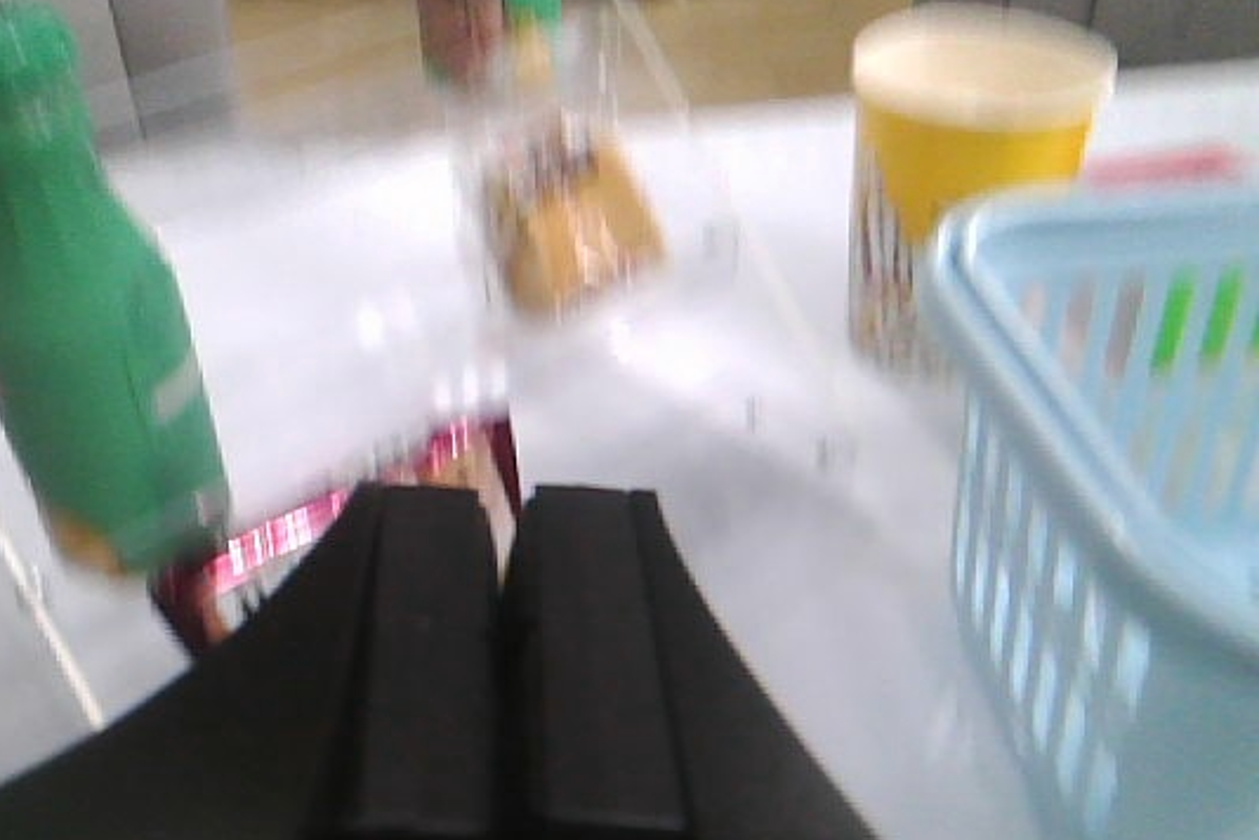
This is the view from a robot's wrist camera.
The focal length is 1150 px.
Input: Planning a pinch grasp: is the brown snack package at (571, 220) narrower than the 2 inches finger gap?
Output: No.
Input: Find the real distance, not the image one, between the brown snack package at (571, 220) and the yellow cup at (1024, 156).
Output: Roughly 8.3 inches.
